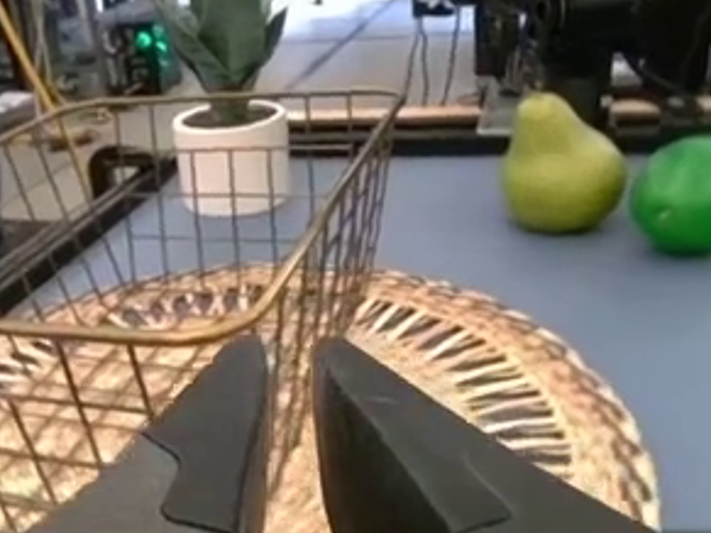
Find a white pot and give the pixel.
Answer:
[230,143]

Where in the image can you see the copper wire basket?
[94, 289]

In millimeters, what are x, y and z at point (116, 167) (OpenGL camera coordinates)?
(-226, 93, -718)

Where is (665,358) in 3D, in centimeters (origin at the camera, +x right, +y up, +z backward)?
(15.1, -4.5, -42.7)

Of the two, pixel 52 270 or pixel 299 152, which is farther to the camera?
pixel 299 152

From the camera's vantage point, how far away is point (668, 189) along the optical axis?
508 mm

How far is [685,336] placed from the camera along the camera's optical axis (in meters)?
0.443

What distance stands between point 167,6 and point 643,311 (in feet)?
1.291

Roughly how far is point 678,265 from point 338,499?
466 mm

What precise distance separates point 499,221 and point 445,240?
0.161 feet

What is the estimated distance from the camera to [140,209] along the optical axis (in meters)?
0.675

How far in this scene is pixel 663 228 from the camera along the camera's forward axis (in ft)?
1.679

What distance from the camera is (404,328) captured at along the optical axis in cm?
45.7

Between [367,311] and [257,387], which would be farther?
[367,311]

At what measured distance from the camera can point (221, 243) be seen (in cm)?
59.8

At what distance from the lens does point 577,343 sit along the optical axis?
0.444 metres

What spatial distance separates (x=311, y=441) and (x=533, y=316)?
0.536 ft

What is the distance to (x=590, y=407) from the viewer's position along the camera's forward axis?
0.384 metres

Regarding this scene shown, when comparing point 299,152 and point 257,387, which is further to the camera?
point 299,152
